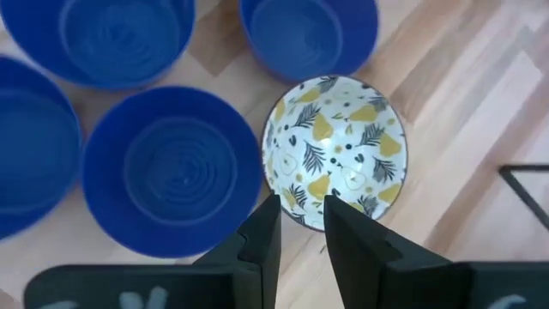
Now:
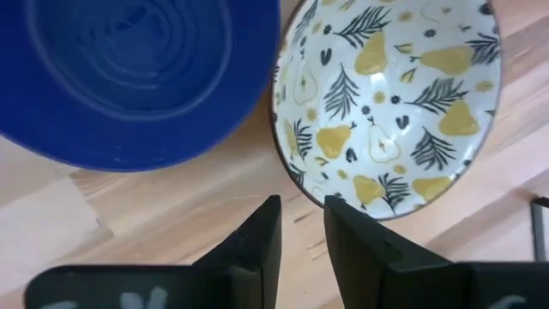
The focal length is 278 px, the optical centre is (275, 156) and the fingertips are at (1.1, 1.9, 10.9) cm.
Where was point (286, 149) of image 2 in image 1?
[288, 206]
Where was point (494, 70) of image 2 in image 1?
[390, 112]
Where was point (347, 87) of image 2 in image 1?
[315, 152]
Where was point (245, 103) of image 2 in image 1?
[252, 195]
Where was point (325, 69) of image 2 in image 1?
[296, 147]
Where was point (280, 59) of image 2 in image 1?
[264, 159]
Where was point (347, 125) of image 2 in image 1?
[325, 174]
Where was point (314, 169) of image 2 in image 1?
[312, 211]
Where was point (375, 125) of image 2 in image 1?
[343, 167]
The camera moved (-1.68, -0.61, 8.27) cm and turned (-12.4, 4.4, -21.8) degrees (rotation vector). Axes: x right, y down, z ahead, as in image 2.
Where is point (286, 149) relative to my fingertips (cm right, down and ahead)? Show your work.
Same point in image 1: (288, 206)
Lens distortion: small
Corrected for the turn = (288, 206) rotated by (12.4, -4.4, 21.8) degrees = (259, 144)
Disparity in x = 259 - 286 = -27 px
Pixels from centre = 259 - 275 = -16 px
Depth = (focal length * move right - pixels from centre * move ahead) / disparity = (278 * (-1.68) - (-16) * 8.27) / (-27) = (-467.04 - (-132.32)) / (-27) = -334.72 / (-27) = 12.4 cm
Right of the camera = (x - centre x) * depth / focal length = (286 - 275) * 12.4 / 278 = 0.5 cm
Down from the camera = (y - centre y) * depth / focal length = (149 - 156) * 12.4 / 278 = -0.3 cm
Offset = (right, down, depth) - fingertips = (0.5, -0.3, 12.4) - (1.1, 1.9, 10.9) = (-0.6, -2.2, 1.5) cm
Between the fingers? no
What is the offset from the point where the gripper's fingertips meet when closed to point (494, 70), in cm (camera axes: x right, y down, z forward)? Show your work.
Same point in image 1: (390, 112)
Lens distortion: small
Corrected for the turn = (390, 112) rotated by (12.4, -4.4, 21.8) degrees = (390, 95)
Disparity in x = 390 - 494 = -104 px
Pixels from centre = 390 - 275 = 115 px
Depth = (focal length * move right - pixels from centre * move ahead) / disparity = (278 * (-1.68) - 115 * 8.27) / (-104) = (-467.04 - 951.05) / (-104) = -1418.09 / (-104) = 13.6 cm
Right of the camera = (x - centre x) * depth / focal length = (494 - 275) * 13.6 / 278 = 10.7 cm
Down from the camera = (y - centre y) * depth / focal length = (70 - 156) * 13.6 / 278 = -4.2 cm
Offset = (right, down, depth) - fingertips = (10.7, -4.2, 13.6) - (1.1, 1.9, 10.9) = (9.6, -6.1, 2.7) cm
Between the fingers? no
